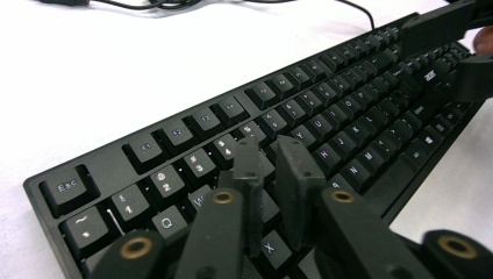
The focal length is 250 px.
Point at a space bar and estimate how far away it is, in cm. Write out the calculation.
Pixel: (387, 188)
Endpoints: (380, 176), (399, 193)
Apparent span = sqrt((399 - 380)^2 + (193 - 176)^2) = 25 px
Physical span ≈ 1.6 cm
Distance = focal length * physical span / apparent span = 250 * 1.6 / 25 = 16.0 cm
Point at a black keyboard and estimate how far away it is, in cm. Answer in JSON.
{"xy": [356, 101], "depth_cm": 19.6}
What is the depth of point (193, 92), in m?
0.19
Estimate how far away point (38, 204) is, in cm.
11.0
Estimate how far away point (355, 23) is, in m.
0.31
